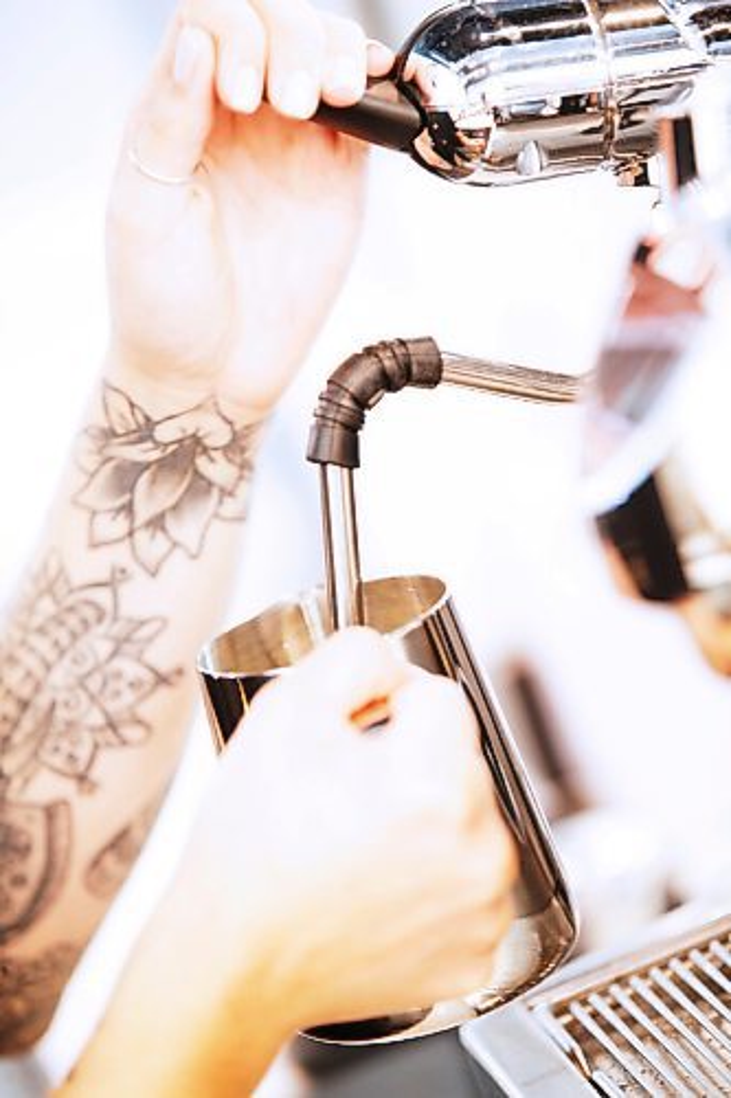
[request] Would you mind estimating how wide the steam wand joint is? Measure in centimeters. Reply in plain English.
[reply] The real-world width of the steam wand joint is close to 1.5cm.
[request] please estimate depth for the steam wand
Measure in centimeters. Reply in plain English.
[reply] The range from the camera to the steam wand is 57.8cm.
